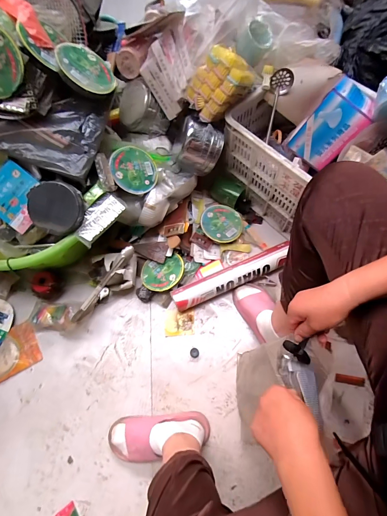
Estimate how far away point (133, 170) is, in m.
0.754
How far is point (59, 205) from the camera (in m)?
0.675
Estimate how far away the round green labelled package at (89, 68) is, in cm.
64.9
